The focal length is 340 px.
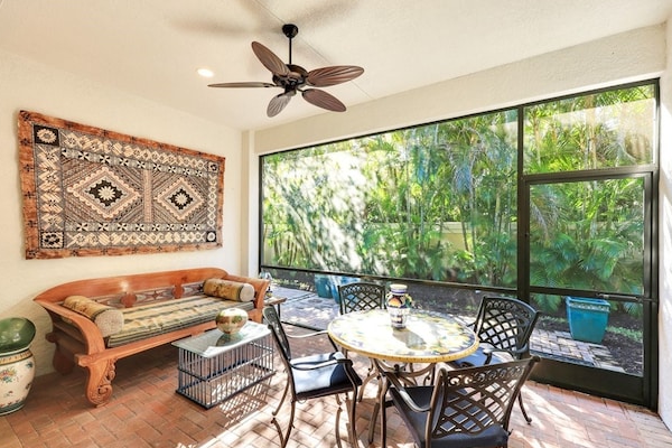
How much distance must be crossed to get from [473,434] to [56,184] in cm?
386

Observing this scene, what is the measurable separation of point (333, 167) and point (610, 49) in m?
2.86

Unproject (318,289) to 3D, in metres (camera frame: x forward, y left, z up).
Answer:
(4.62, 0.24, -0.89)

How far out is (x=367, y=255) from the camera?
409 centimetres

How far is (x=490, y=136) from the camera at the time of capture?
3.39 metres

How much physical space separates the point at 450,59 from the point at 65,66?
3.49 metres

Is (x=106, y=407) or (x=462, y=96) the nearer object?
(x=106, y=407)

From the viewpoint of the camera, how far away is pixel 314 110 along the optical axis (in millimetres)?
4189

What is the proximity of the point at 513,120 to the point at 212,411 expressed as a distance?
3632 millimetres

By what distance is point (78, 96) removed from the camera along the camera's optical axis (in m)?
3.32

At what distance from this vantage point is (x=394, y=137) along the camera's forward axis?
3.95 meters

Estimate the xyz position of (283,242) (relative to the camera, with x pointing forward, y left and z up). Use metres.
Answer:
(4.86, 0.74, -0.27)

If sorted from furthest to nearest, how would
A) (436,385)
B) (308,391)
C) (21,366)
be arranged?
(21,366), (308,391), (436,385)

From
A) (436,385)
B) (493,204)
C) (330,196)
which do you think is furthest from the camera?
(330,196)

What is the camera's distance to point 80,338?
2718 millimetres

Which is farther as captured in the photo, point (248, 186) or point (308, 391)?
point (248, 186)

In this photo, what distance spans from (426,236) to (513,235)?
2.74 ft

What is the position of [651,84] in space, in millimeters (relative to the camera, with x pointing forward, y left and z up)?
(2750, -2490, 1098)

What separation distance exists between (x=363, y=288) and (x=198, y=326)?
65.8 inches

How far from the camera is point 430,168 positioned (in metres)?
3.69

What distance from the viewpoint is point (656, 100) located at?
272 centimetres

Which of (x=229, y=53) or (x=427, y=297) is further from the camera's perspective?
(x=427, y=297)

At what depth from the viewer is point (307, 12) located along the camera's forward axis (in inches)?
96.6
